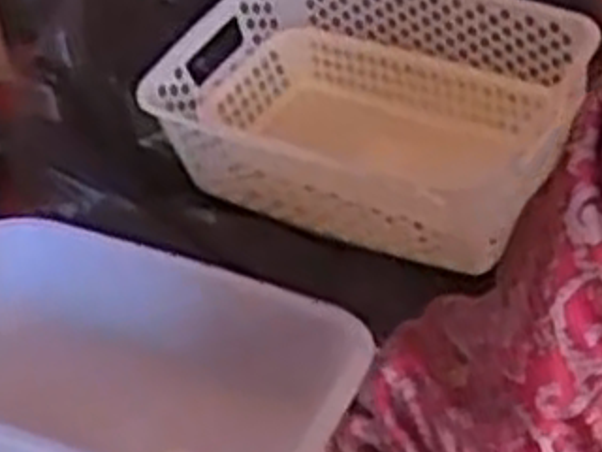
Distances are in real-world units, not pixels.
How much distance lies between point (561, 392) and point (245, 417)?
1.867 ft

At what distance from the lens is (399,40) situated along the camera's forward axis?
1034mm

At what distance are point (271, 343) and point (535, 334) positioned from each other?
58.6 cm

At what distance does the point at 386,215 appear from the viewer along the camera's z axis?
0.86m

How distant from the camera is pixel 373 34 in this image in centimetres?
104.4

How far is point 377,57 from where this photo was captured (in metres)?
1.05

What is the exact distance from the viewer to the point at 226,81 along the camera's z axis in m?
1.03

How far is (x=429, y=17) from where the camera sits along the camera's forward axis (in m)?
1.01

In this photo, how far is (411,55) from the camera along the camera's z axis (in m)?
1.03

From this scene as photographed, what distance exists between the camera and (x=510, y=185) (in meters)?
0.87

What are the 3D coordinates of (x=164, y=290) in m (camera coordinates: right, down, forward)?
(-0.091, 0.044, 0.876)

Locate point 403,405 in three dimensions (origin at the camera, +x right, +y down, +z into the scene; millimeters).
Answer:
(26, 46, 329)

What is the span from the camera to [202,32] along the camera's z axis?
103.2cm

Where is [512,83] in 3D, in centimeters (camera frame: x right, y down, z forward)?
(15.9, -10.6, 97.3)

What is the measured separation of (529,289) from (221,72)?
768mm

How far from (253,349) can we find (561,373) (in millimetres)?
591
